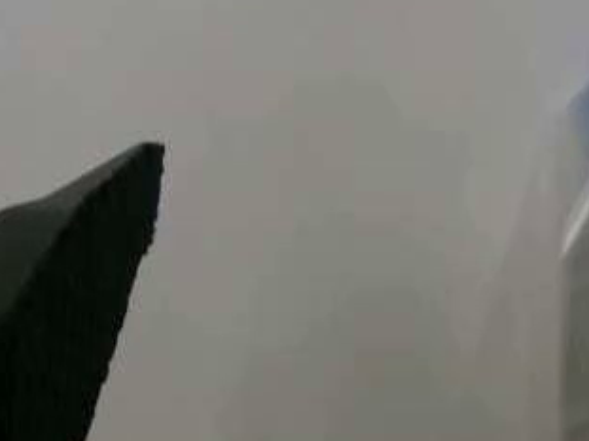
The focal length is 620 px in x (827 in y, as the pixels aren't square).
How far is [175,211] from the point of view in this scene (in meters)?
0.418

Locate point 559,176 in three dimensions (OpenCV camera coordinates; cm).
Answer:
(18.5, -2.2, 41.0)

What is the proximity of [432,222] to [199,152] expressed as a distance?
161 mm

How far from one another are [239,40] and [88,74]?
9.9 centimetres

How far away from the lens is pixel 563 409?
434 millimetres

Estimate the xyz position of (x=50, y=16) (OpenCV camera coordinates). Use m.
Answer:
(-0.154, -0.098, 0.401)

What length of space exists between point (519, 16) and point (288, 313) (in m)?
0.218

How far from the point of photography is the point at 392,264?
42.2 centimetres

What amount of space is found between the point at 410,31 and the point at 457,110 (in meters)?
0.052

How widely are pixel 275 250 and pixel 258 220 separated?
0.064ft

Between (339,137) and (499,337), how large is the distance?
15.6 centimetres

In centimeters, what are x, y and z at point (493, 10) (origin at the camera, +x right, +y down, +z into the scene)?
(13.4, -10.5, 39.5)

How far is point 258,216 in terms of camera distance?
1.372ft

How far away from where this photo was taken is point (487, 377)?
1.422ft

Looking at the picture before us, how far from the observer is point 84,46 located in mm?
403

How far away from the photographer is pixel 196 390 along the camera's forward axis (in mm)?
437

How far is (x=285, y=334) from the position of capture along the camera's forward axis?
430 millimetres

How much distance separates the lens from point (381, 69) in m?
0.402
